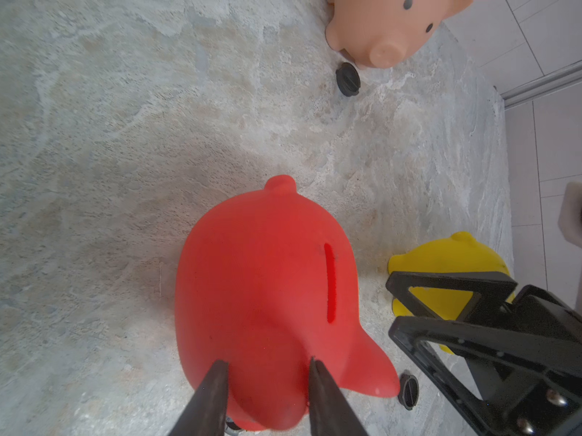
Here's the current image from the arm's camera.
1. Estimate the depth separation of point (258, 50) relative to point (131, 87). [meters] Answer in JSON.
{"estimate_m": 0.068}
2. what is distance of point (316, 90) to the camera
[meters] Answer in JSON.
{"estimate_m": 0.260}
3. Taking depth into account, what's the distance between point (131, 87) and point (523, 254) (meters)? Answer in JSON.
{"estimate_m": 0.852}
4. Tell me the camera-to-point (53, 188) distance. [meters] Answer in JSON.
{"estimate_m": 0.122}
